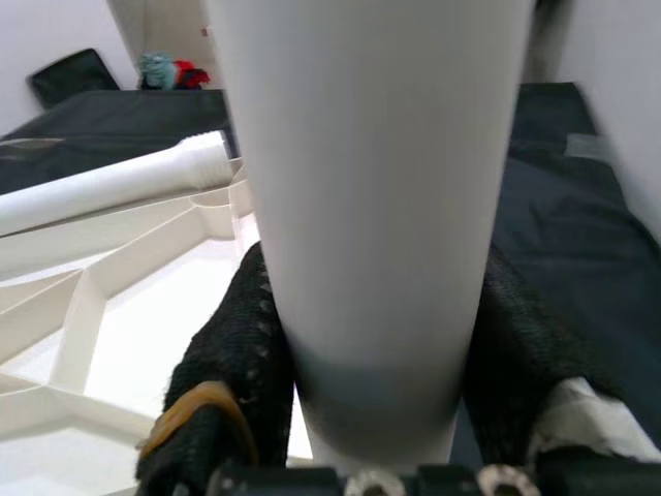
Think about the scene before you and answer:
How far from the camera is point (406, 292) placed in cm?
5.4

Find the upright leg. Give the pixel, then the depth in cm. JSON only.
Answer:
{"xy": [372, 186], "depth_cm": 5.0}

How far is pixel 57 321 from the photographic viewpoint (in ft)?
0.891

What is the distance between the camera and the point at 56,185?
1.202 feet

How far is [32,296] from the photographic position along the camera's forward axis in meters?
0.282

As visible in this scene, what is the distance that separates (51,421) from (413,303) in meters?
0.246

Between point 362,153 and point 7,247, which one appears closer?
point 362,153

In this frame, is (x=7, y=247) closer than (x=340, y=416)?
No

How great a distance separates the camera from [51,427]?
218 mm

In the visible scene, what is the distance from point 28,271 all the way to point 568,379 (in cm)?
37.0

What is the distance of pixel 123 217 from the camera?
34.1 centimetres

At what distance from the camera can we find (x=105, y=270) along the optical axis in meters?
0.299

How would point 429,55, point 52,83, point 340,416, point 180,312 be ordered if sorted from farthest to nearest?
point 52,83 > point 180,312 > point 340,416 > point 429,55

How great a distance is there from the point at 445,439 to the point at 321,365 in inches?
1.38

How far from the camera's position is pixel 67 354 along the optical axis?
0.791 ft

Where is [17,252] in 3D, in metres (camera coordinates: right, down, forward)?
(-0.241, 0.005, 0.318)

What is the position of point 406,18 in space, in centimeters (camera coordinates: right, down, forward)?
(0.8, -2.5, 4.6)

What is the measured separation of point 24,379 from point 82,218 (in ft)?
0.529
